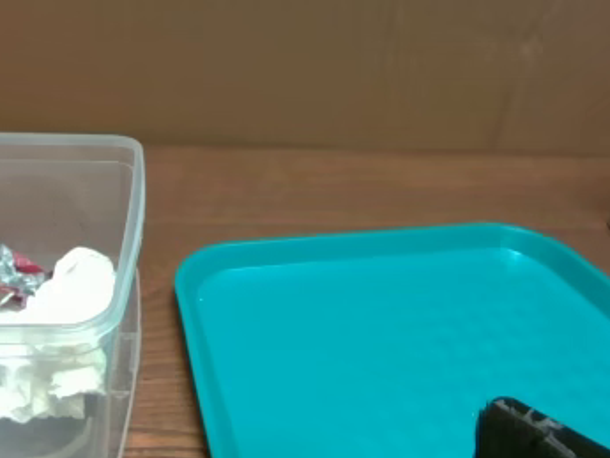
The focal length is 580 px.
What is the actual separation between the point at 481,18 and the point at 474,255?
254mm

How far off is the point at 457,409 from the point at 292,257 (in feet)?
0.52

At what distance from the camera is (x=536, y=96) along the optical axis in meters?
0.64

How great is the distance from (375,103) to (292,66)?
98 mm

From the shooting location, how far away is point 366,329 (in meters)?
0.38

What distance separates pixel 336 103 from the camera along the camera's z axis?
609 millimetres

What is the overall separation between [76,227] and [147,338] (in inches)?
3.63

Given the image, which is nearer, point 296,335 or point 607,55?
point 296,335

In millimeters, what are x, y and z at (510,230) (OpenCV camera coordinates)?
(158, 1, 486)

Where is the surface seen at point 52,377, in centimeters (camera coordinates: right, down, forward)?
(-11.6, 6.9, 25.0)

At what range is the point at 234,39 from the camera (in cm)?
55.6

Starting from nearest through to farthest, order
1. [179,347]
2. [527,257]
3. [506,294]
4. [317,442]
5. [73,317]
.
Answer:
1. [73,317]
2. [317,442]
3. [179,347]
4. [506,294]
5. [527,257]

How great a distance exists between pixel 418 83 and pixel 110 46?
314 millimetres

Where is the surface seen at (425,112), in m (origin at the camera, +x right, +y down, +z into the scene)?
(0.123, -0.123, 0.631)

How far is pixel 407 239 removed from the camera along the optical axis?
468 mm

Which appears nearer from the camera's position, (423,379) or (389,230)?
(423,379)

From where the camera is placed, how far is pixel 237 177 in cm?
55.4

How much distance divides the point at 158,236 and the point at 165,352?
134mm

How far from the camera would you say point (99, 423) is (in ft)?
0.86

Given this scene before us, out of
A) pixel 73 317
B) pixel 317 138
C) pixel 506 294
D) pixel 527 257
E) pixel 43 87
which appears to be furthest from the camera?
pixel 317 138

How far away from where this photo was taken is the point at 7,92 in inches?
21.46

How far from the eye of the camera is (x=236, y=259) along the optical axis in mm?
420

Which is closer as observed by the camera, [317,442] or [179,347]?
[317,442]
